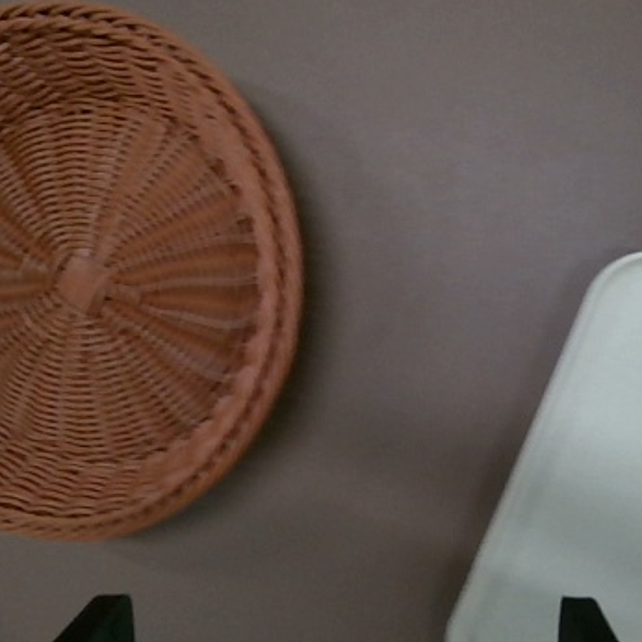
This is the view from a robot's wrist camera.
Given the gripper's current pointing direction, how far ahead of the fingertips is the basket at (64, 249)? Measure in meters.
0.286

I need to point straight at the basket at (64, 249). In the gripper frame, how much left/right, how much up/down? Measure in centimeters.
19.2 left and 8.2 up

